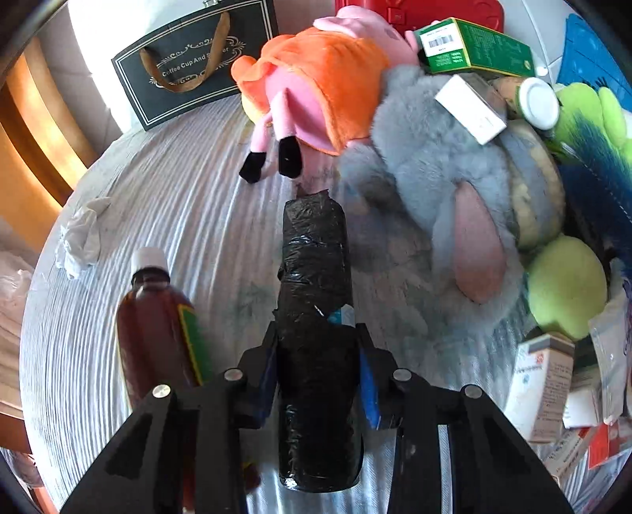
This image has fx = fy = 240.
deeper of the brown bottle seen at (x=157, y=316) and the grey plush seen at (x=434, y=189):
grey plush
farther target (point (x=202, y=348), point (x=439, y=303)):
point (x=439, y=303)
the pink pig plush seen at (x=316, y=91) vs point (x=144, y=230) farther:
point (x=144, y=230)
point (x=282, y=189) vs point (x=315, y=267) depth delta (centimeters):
7
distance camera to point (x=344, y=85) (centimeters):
12
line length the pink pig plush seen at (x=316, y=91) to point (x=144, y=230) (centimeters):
19
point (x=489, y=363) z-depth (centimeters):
11
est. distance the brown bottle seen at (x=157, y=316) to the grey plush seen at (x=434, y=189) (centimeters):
16
